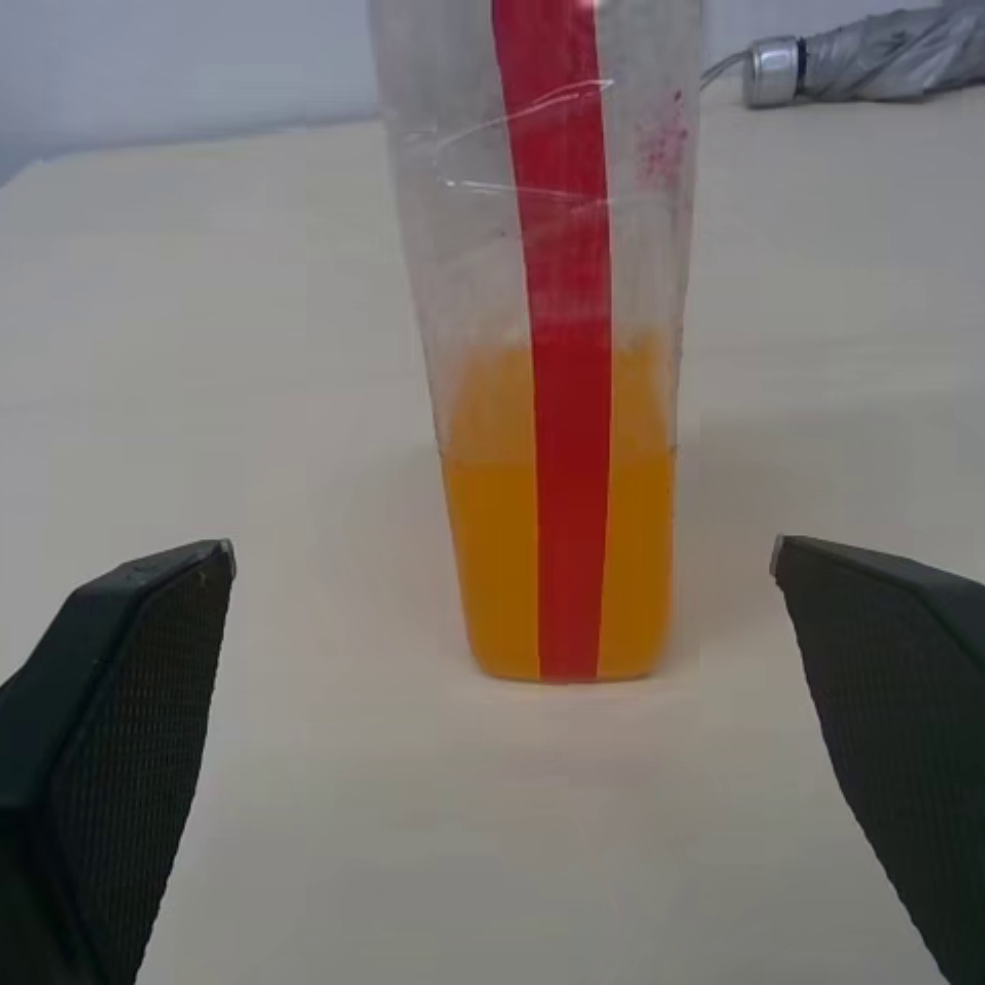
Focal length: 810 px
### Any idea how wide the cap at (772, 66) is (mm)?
Around 31 millimeters across.

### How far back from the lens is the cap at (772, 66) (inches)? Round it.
Looks like 19 inches.

